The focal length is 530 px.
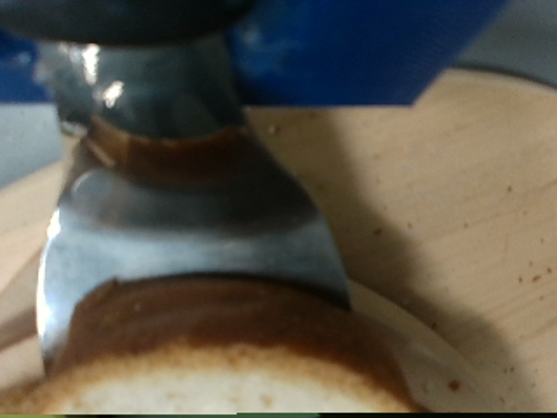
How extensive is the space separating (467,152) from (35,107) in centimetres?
8.5

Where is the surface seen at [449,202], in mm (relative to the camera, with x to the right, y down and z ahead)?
(31, -1, 102)

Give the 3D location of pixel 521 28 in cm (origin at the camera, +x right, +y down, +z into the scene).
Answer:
(4.8, -3.7, 11.1)

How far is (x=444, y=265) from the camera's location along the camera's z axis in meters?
0.106

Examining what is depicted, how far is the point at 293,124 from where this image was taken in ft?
0.311

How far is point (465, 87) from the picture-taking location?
9.5 cm

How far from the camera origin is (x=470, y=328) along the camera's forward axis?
11.1cm

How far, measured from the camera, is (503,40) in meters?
0.111

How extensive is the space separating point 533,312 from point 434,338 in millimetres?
26

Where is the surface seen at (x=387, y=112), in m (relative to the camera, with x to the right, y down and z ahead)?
(0.018, -0.017, 0.095)

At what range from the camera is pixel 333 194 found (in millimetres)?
99

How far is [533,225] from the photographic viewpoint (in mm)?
104

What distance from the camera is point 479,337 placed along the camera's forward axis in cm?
11.2

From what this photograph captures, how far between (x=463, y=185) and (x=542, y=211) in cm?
1.7

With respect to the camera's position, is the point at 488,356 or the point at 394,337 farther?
the point at 488,356

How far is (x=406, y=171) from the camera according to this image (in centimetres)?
9.9

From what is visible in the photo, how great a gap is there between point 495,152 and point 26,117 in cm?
9.2

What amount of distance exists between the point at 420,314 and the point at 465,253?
1.6cm

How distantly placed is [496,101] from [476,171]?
0.013m
